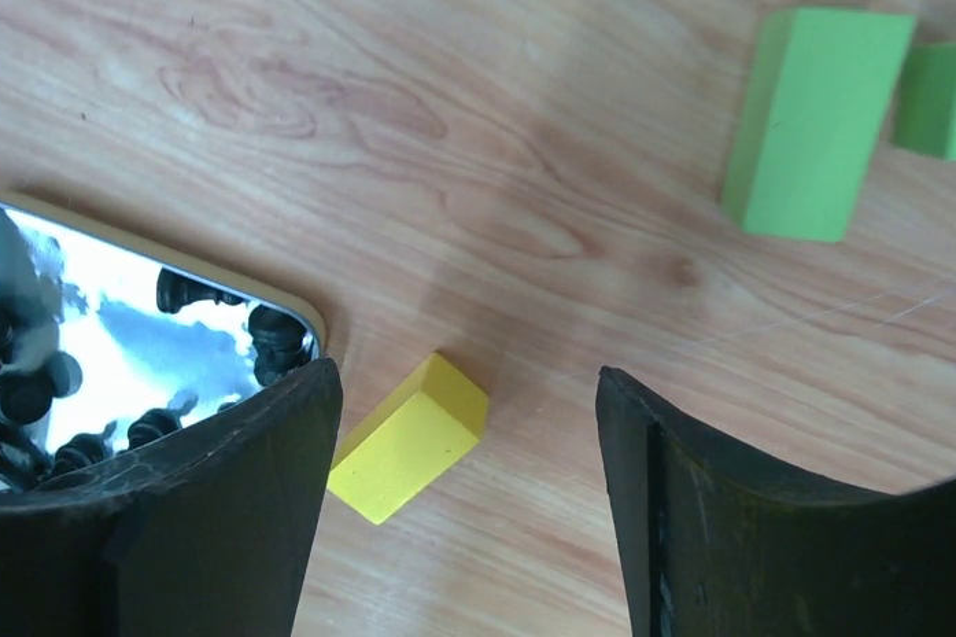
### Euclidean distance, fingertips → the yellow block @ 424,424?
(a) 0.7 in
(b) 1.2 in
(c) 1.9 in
(b)

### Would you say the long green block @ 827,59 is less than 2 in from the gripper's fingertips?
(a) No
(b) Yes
(a)

